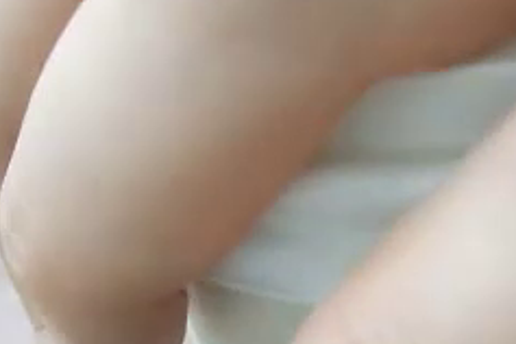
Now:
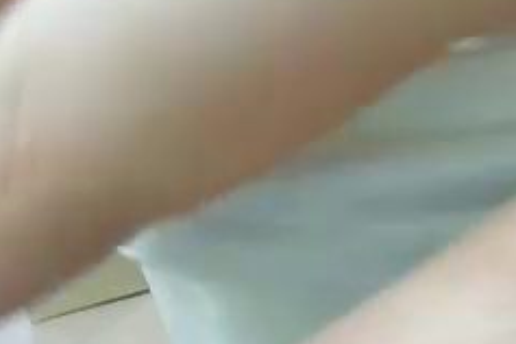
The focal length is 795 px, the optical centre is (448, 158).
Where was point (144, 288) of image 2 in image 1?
hidden
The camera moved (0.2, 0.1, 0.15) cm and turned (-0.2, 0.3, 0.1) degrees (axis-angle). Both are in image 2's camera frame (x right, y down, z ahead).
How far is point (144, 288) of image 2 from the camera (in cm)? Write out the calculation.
In image 1: hidden, so can't triangulate
Depth ≈ 44.5 cm
